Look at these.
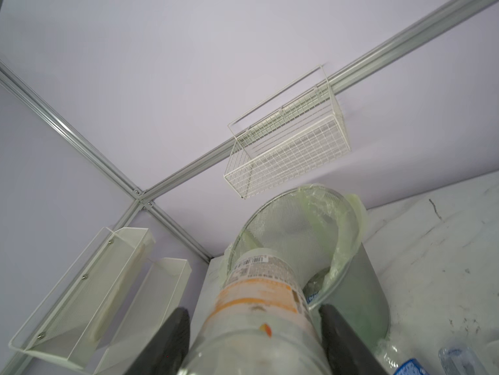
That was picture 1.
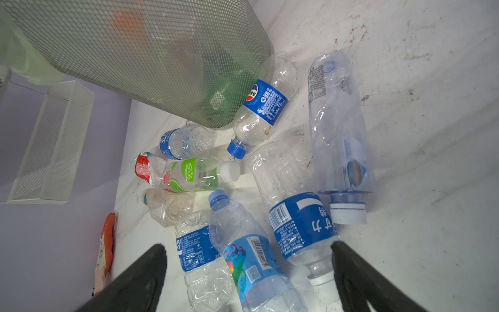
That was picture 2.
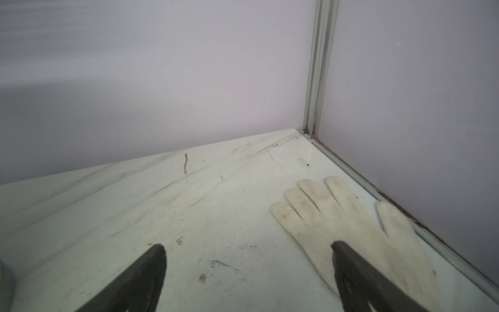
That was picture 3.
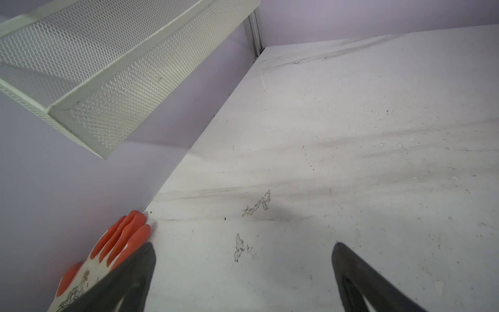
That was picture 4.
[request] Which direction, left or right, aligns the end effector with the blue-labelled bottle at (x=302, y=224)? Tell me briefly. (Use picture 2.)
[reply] Right, that's it.
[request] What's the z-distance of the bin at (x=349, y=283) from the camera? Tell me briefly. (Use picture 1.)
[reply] About 326 mm from the camera.
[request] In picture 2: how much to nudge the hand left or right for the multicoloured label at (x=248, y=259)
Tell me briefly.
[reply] 3 mm to the right, roughly.
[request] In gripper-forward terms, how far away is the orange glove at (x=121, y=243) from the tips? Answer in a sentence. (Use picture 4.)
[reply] I'd say 101 mm.
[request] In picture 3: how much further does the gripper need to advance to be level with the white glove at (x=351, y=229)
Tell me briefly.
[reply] 90 mm.
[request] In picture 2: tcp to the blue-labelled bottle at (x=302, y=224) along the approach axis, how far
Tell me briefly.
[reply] About 60 mm, forward only.
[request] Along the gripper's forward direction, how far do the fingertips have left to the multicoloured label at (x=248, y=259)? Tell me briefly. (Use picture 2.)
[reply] Close to 54 mm.
